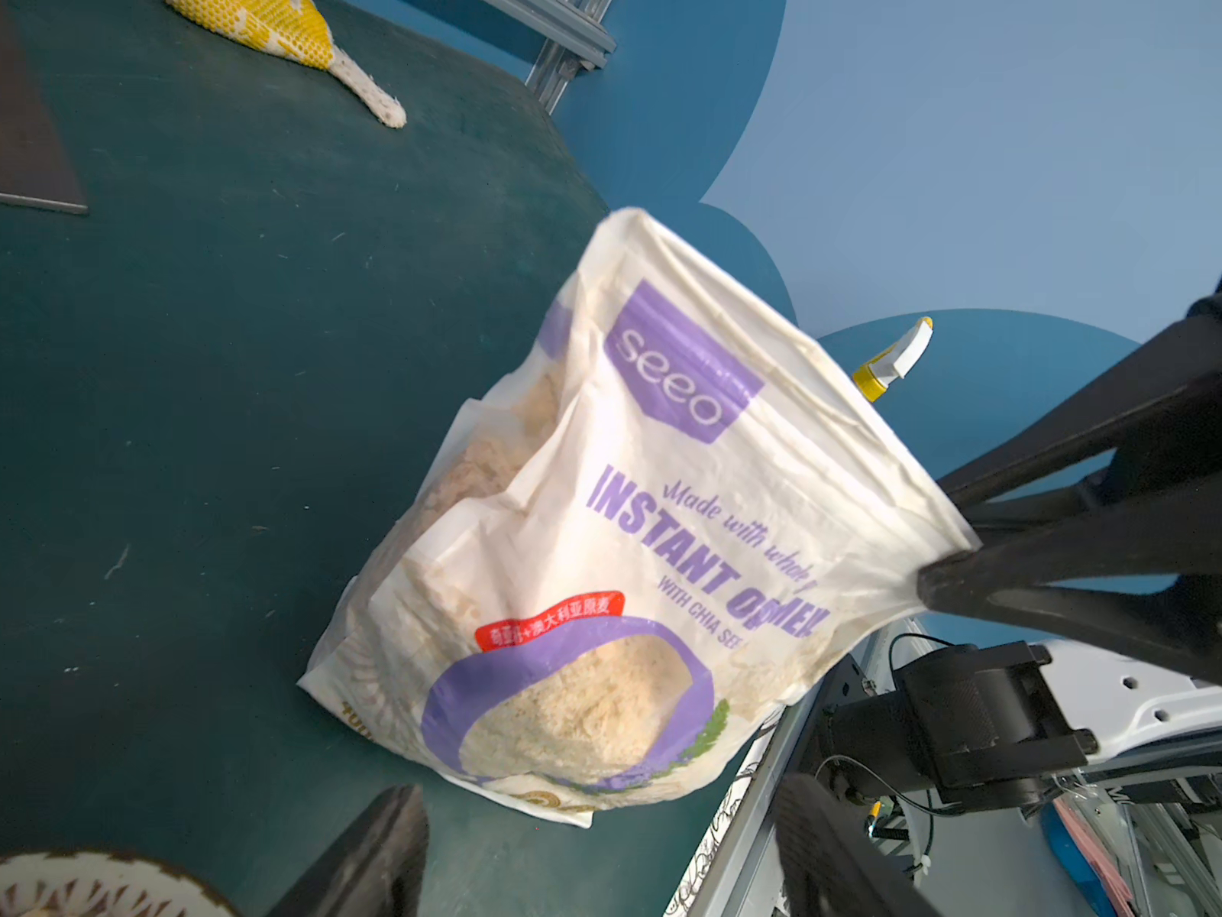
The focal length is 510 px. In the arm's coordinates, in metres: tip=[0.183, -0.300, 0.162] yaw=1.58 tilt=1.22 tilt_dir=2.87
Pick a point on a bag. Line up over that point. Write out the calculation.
Bag: at (676, 517)
Spot straight below the gripper: (355, 852)
Gap right in the picture ≈ 0.001 m
Gap up in the picture ≈ 0.044 m
Picture right, in the arm's axes = (cos(yaw), sin(yaw)) = (cos(1.58), sin(1.58)) = (-0.009, 1.000)
Picture up, in the arm's axes = (-sin(yaw), cos(yaw)) = (-1.000, -0.009)
Move = gap right · picture right + gap up · picture up = 0.001 · (-0.009, 1.000) + 0.044 · (-1.000, -0.009) = (-0.044, 0.001) m
Target = tip + move = (0.183, -0.300) + (-0.044, 0.001) = (0.139, -0.299) m
Length of the move = √((-0.044)² + 0.001²) = 0.044 m
Lined up before the move (within 0.02 m)? 0.044 ≥ 0.02, so no
